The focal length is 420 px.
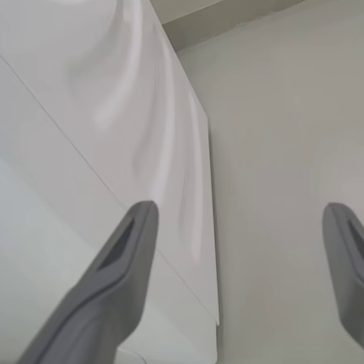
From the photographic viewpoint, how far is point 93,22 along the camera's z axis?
0.389 m

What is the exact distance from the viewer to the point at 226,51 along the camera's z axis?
3.100 feet

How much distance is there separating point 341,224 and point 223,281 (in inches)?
17.14

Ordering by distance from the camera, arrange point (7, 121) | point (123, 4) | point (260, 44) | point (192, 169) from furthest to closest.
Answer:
1. point (260, 44)
2. point (192, 169)
3. point (123, 4)
4. point (7, 121)

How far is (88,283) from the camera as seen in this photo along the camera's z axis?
0.083m

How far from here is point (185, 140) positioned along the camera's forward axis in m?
0.566

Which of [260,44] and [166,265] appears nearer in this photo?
[166,265]

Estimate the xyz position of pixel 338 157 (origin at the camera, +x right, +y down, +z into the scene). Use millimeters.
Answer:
(220, -35, 572)

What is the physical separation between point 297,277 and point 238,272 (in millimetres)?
77

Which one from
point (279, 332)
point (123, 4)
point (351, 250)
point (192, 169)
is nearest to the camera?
point (351, 250)

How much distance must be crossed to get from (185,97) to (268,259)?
284mm

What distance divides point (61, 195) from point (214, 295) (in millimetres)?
262

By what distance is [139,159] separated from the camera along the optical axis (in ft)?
1.282

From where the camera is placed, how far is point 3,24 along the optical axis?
0.257 m

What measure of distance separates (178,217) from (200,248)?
2.18 inches

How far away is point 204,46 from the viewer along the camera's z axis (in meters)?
1.013

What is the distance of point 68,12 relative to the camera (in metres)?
0.346

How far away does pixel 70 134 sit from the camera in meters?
0.290

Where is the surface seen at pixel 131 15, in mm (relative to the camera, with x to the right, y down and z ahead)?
(-61, -203, 515)

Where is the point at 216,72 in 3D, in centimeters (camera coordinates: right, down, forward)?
(7.3, -23.6, 89.4)

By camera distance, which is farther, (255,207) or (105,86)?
(255,207)

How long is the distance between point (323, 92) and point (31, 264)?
562 millimetres

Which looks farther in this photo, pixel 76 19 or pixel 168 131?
pixel 168 131
